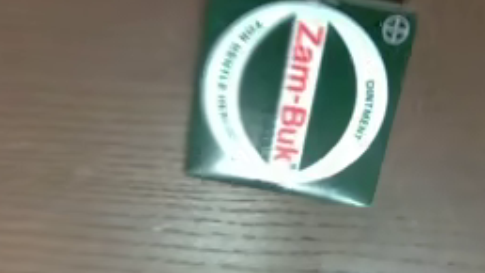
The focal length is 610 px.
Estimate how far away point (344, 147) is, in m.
0.19
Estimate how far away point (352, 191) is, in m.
0.20
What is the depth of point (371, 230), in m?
0.23
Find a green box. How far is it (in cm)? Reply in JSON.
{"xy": [299, 85], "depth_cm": 18.3}
